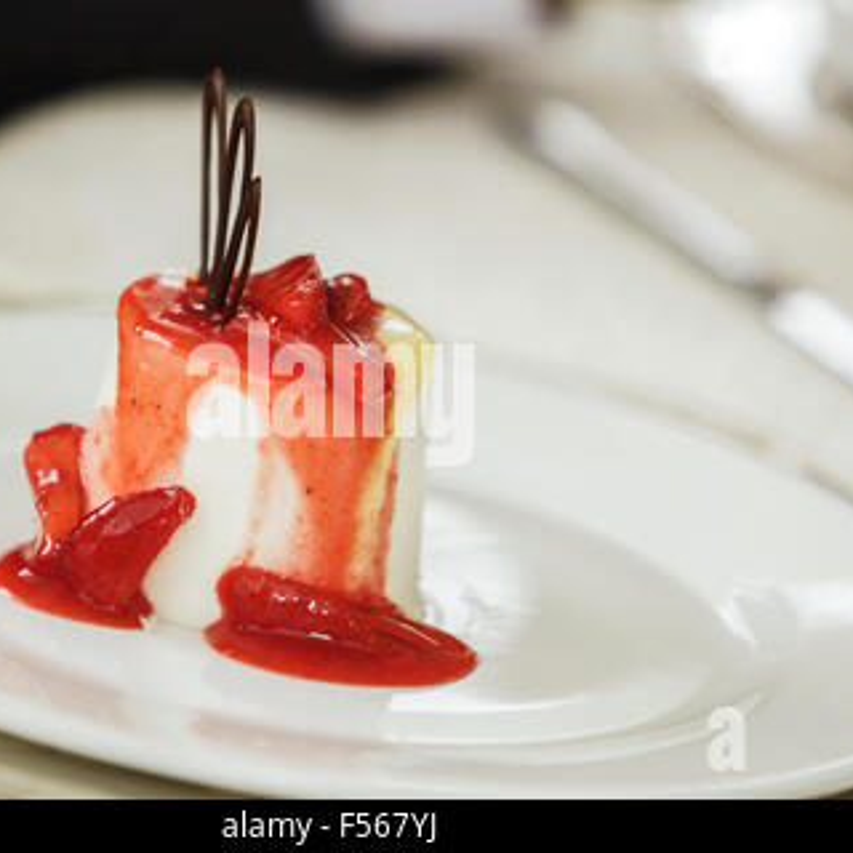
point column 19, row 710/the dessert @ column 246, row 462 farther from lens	the dessert @ column 246, row 462
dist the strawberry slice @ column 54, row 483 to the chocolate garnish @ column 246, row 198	6cm
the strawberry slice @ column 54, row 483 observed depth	46cm
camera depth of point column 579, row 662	45cm
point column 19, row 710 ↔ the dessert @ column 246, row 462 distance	9cm
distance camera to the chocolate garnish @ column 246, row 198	45cm
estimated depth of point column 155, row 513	45cm
